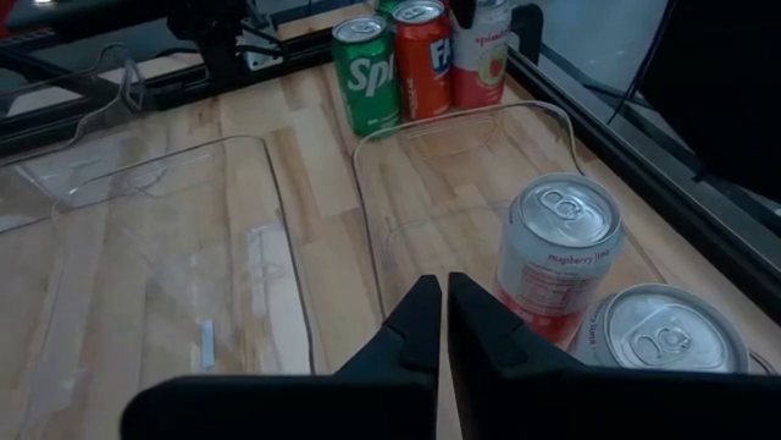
Operator: If the end effector travels 70 centimeters straight along where it's pointed, does it stop short of the red can at x=424, y=56? Answer in JSON.
Robot: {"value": false}
Operator: I want to know the distance between the gripper fingertips and the soda can at x=652, y=329. [cm] Answer in JSON.
Robot: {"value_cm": 12.8}
Operator: If the jaws kept going straight ahead, would they pass within 4 centimeters of the red can at x=424, y=56? Answer in JSON.
Robot: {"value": false}
Operator: How does the arm need to move the fingertips, in the gripper frame, to reach the green can at x=361, y=48 in cm? Answer in JSON. Use signs: + is right and down and forward.
Robot: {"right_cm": -4.2, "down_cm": -7.8, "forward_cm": 32.6}
